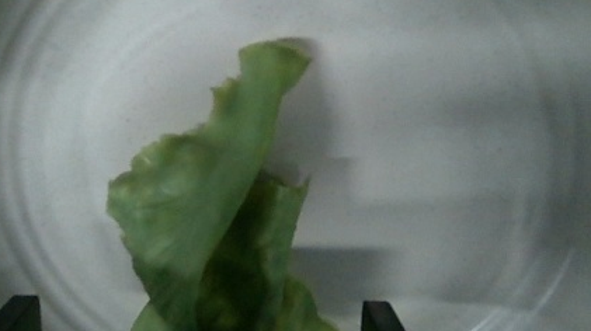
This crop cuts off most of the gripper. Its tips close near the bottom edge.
In my own camera frame, to point at the lettuce near <225, 305> I have to go up.
The distance between the camera and the lettuce near <225, 305> comes out to 14 cm.
